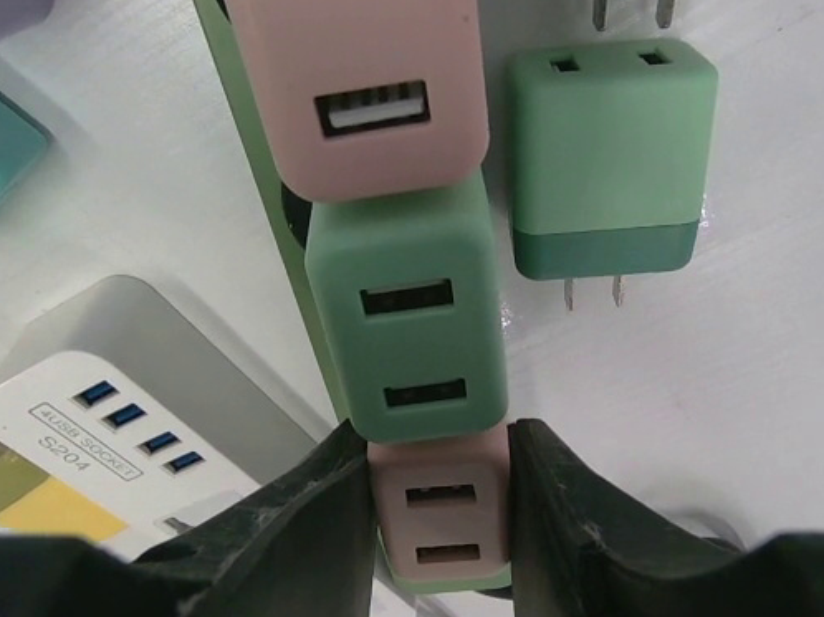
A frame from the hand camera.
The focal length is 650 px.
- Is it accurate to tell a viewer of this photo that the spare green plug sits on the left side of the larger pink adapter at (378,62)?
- no
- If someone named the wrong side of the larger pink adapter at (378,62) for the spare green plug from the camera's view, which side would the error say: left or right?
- left
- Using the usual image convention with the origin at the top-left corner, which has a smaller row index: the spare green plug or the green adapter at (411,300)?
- the spare green plug
